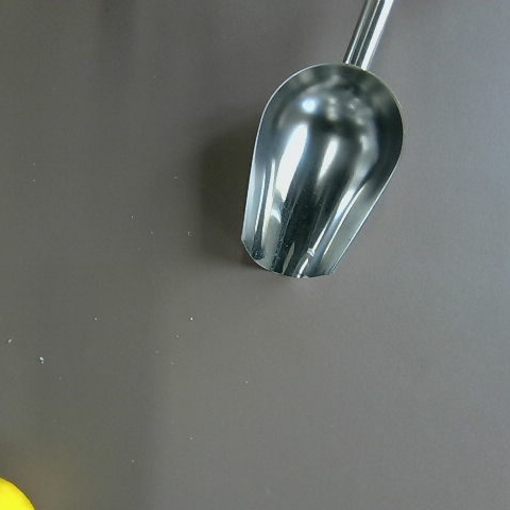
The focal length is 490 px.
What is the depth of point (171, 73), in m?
0.372
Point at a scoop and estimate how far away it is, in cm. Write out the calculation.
Location: (328, 142)
Endpoints: (260, 125), (400, 147)
Apparent size = sqrt((400 - 260)^2 + (147 - 125)^2) = 142 px
Real size ≈ 9.8 cm
Depth = focal length * real size / apparent size = 490 * 9.8 / 142 = 33.8 cm
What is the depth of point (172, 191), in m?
0.369
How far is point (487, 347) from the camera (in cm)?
37.0
